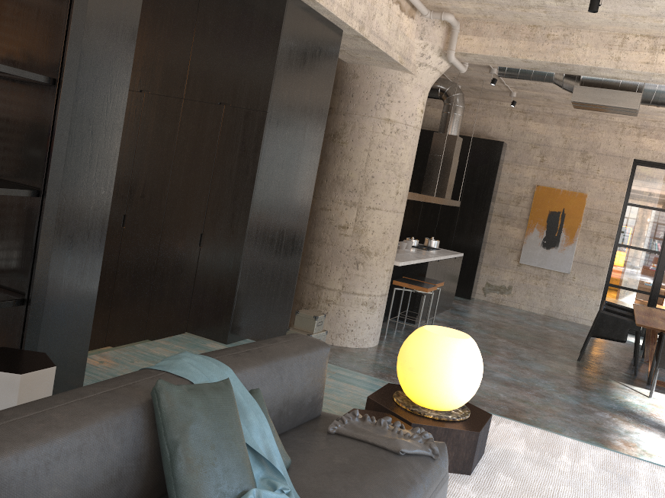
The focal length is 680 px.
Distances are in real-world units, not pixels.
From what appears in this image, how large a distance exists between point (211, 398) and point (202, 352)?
9.41 ft

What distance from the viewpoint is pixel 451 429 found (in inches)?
133

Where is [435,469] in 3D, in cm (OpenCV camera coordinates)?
(40, 85, 261)

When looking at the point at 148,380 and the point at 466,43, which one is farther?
the point at 466,43

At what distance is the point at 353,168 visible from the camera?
7223 millimetres

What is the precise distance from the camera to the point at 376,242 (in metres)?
7.35

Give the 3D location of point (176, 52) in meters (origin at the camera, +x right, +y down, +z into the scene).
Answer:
(-1.17, -1.48, 5.10)

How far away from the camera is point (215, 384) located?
1.99m

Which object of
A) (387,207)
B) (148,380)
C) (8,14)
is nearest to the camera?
(148,380)

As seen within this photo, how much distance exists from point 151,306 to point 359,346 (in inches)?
114

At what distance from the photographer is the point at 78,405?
5.53ft

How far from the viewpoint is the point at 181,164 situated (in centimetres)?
511

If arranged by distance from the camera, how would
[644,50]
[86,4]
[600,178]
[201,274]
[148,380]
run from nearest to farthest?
[148,380] < [86,4] < [201,274] < [644,50] < [600,178]

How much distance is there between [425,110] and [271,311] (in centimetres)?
885

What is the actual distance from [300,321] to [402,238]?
27.0ft

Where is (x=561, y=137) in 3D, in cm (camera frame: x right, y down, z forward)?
(423, -206, 1240)

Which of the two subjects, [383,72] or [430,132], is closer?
[383,72]

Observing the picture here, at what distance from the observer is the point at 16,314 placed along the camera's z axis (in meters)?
3.30

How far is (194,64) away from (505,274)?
9.14 metres

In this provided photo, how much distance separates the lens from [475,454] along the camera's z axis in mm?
3416

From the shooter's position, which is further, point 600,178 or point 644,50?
point 600,178

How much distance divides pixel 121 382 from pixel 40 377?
3.74ft

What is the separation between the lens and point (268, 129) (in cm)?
486
